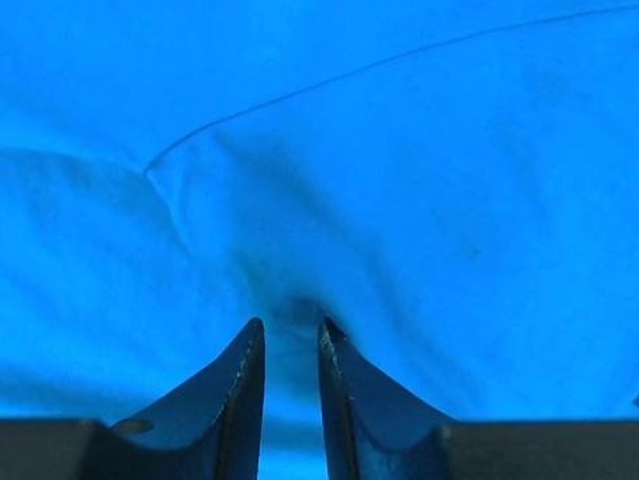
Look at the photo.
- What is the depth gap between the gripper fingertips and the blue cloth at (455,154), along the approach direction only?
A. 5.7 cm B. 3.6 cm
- B
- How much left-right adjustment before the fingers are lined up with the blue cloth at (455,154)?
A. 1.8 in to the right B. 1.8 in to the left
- A
